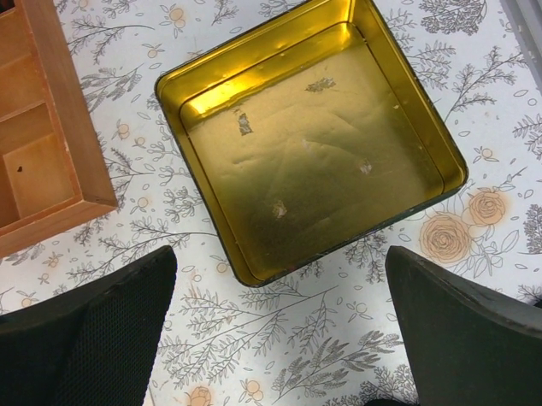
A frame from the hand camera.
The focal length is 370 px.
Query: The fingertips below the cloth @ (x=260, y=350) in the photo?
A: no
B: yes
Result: A
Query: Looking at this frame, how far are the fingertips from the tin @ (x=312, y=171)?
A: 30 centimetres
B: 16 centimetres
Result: B
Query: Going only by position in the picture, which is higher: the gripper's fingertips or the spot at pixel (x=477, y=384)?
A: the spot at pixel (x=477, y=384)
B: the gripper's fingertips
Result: B
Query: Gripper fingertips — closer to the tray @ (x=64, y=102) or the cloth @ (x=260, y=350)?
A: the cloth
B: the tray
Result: A
